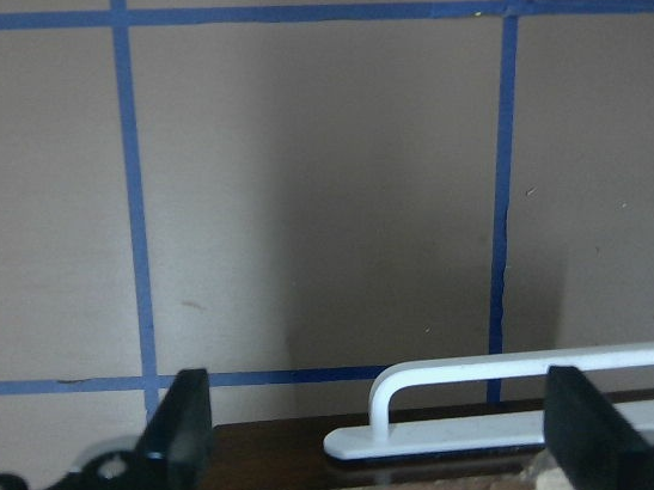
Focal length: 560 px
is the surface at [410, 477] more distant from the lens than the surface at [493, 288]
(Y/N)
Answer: N.
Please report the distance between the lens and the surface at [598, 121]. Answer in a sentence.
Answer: The surface at [598, 121] has a depth from the camera of 36.5 centimetres.
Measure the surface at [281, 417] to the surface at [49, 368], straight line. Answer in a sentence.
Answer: From the surface at [281, 417] to the surface at [49, 368] it is 16.4 centimetres.
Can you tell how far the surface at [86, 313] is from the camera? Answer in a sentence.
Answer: The distance between the camera and the surface at [86, 313] comes out to 38.4 centimetres.
